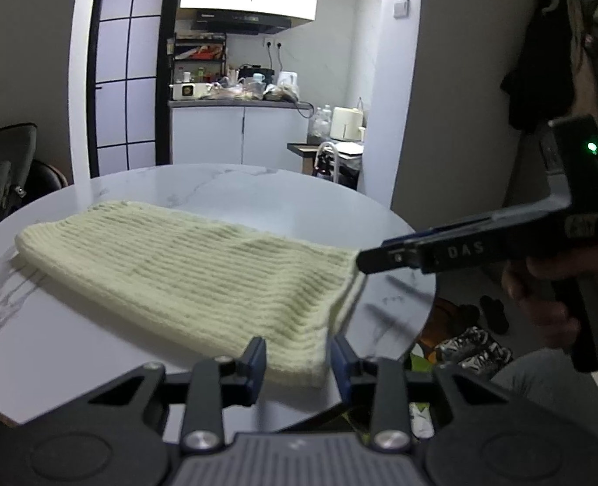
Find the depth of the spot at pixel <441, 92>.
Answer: Approximately 115.7 centimetres
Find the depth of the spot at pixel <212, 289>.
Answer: Approximately 23.6 centimetres
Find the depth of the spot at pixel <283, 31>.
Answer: Approximately 233.4 centimetres
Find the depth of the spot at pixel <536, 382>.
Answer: Approximately 26.9 centimetres
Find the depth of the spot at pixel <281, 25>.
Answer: Approximately 199.3 centimetres
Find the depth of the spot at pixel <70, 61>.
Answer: Approximately 62.7 centimetres
